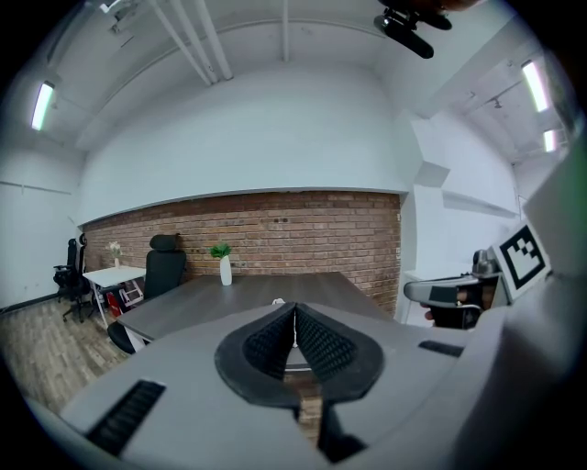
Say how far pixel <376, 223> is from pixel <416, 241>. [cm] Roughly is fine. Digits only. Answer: 38
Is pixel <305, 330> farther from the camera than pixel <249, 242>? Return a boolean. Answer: false
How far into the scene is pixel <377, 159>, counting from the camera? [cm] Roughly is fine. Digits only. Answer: 97
